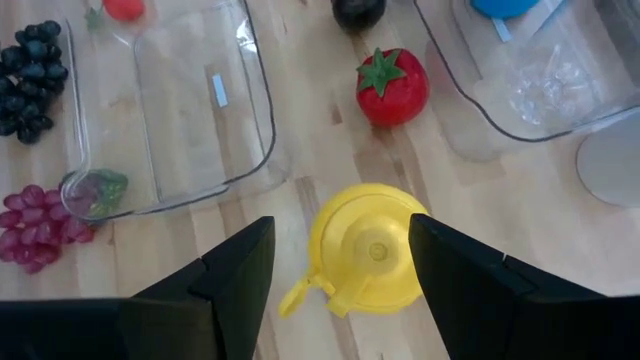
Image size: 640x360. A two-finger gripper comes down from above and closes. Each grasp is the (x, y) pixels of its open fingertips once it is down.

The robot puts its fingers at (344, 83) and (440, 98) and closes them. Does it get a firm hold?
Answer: Yes

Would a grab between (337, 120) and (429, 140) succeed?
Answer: No

